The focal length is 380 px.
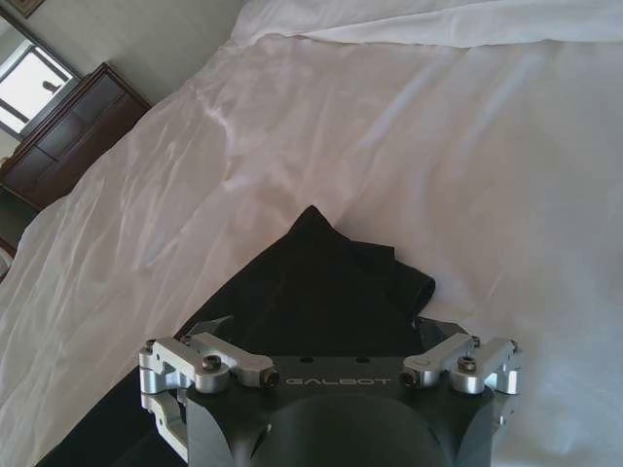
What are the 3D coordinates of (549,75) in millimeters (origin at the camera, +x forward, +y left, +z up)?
(278, -179, 119)

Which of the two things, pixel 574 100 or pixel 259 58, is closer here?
pixel 574 100

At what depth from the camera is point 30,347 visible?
643mm

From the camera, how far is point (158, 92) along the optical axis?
3.207 m

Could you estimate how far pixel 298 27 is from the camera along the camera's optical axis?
0.738m

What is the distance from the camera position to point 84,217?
0.951 m

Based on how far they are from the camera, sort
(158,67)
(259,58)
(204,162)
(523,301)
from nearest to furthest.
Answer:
(523,301) < (204,162) < (259,58) < (158,67)

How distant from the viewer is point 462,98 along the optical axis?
325 millimetres

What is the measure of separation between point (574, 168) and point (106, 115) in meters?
3.067

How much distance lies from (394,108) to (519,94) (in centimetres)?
11.9

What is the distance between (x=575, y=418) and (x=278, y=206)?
12.32 inches

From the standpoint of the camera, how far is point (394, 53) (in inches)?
17.47

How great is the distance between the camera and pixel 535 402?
17.5 centimetres

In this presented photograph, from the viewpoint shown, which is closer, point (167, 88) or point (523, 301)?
point (523, 301)

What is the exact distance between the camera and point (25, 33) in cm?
269.4

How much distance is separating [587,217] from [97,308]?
1.812 ft

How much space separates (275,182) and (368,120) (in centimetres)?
12.7

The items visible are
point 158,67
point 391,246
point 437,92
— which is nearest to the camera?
point 391,246

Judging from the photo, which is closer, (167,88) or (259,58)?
(259,58)

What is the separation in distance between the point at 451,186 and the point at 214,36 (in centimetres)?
346.4

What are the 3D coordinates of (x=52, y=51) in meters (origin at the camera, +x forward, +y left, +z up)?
(2.801, 1.890, 1.381)

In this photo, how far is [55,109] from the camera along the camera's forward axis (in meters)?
2.598

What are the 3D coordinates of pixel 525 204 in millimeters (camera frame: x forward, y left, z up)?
(234, -135, 20)
